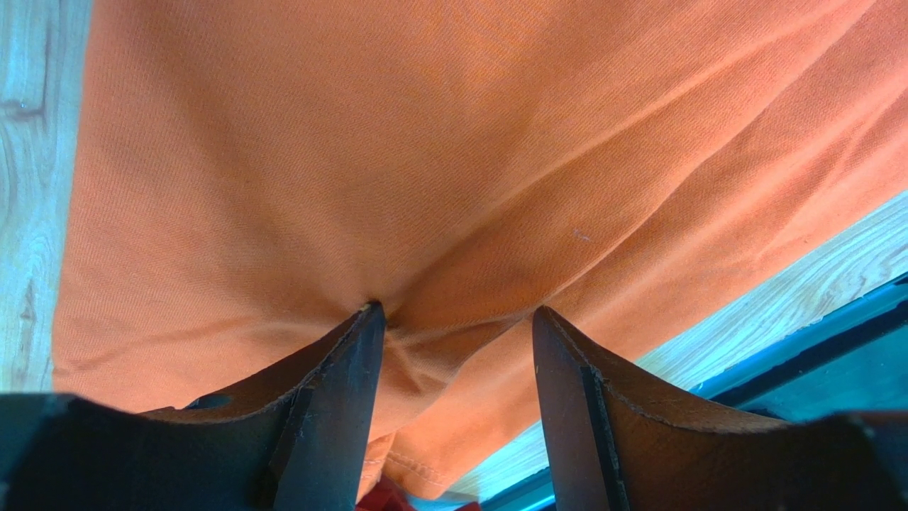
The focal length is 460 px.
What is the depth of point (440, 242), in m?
0.132
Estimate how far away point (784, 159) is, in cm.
12.2
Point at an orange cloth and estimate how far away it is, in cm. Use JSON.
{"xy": [468, 160], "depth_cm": 11.6}
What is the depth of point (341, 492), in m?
0.099
